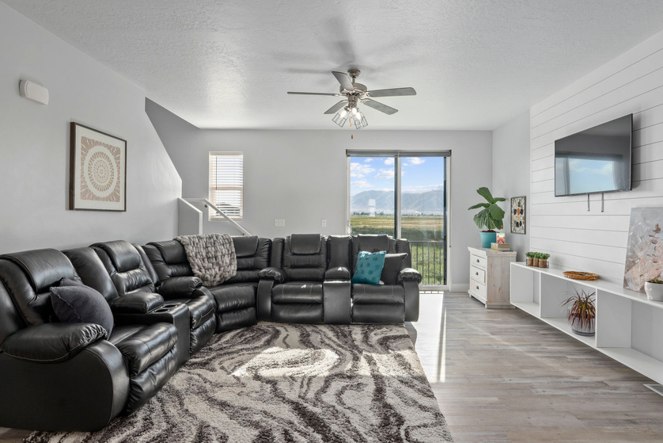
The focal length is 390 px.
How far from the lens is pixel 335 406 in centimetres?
255

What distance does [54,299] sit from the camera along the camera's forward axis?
246 cm

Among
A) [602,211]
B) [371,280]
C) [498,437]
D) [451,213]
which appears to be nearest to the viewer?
[498,437]

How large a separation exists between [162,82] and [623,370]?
5287mm

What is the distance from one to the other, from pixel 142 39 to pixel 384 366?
3.39 m

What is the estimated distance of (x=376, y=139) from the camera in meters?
6.61

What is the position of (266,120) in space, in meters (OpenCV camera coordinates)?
(-1.01, -1.56, 6.02)

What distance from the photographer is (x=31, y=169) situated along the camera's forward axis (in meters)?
3.08

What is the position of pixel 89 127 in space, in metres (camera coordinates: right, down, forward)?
(-2.27, -0.88, 3.70)

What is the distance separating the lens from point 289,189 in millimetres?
6687

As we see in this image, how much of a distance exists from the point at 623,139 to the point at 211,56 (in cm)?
372

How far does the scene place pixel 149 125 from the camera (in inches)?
193

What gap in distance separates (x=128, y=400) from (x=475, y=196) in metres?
5.75

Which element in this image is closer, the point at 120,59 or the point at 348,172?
the point at 120,59

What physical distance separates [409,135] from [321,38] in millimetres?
3721

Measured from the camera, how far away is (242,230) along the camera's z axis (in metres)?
6.24

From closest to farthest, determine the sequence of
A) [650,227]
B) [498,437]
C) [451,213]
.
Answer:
[498,437] < [650,227] < [451,213]

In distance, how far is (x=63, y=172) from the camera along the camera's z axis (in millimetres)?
3438

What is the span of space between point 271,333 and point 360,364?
1248 millimetres

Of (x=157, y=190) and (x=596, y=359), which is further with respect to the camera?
(x=157, y=190)

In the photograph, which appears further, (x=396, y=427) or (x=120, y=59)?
(x=120, y=59)

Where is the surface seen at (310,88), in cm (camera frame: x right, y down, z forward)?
(-24, -154, 446)

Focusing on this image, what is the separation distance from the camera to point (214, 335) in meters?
4.06
